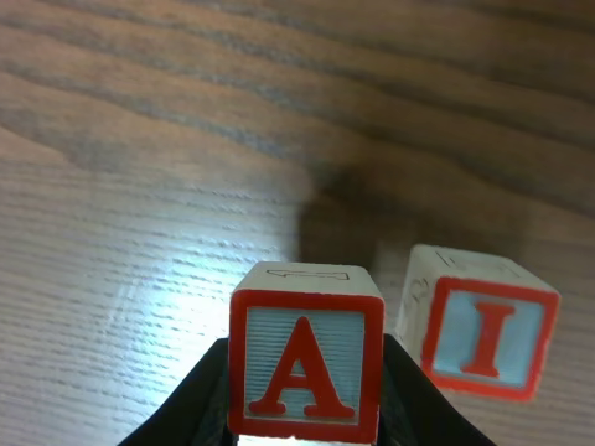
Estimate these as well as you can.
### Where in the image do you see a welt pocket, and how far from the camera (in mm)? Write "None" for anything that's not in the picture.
None

